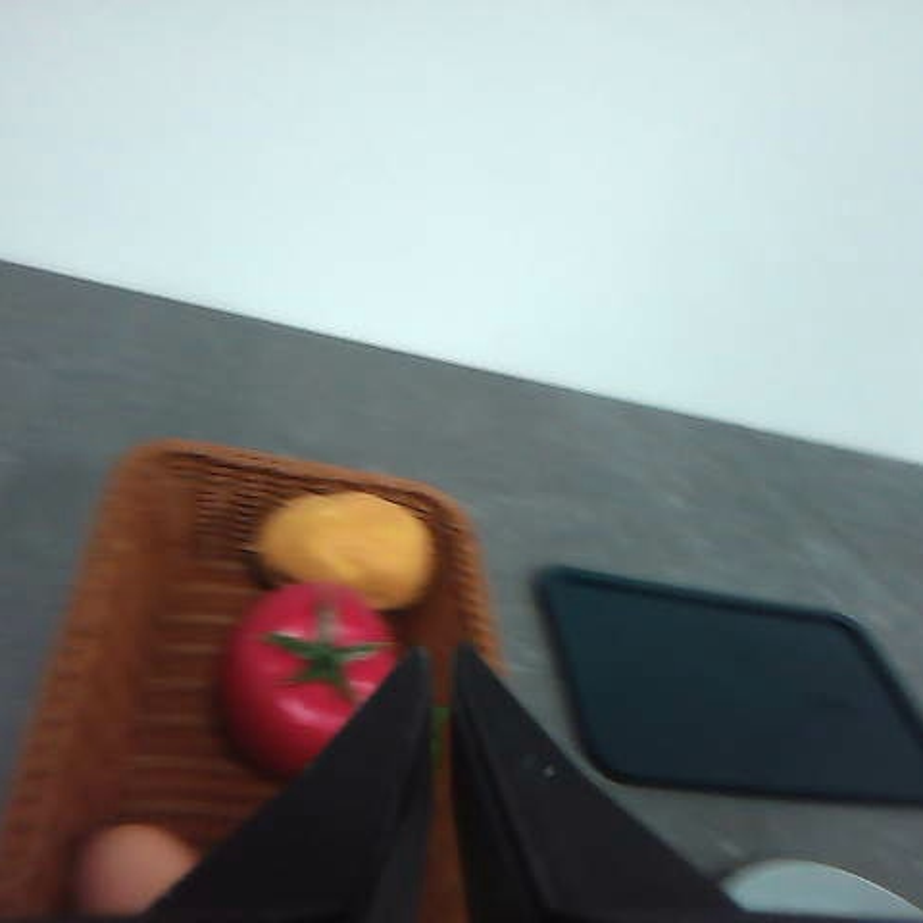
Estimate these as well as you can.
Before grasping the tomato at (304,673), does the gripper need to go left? Yes
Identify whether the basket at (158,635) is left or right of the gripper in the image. Relative to the end effector, the basket at (158,635) falls on the left.
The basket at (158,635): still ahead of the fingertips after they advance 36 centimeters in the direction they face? No
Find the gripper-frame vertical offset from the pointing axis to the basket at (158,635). In the gripper frame, the vertical correction needed to align with the basket at (158,635) is 16.4 centimeters down.
